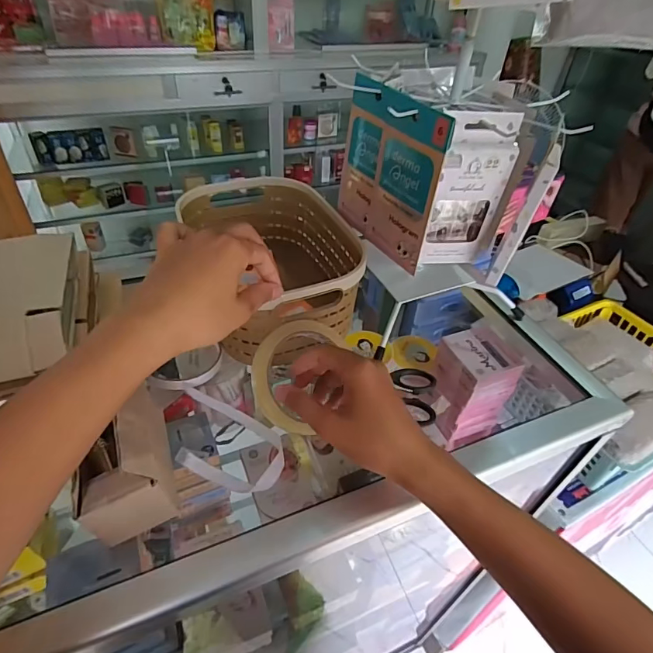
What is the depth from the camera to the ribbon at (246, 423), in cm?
36.9
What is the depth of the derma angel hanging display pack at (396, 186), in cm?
41.1
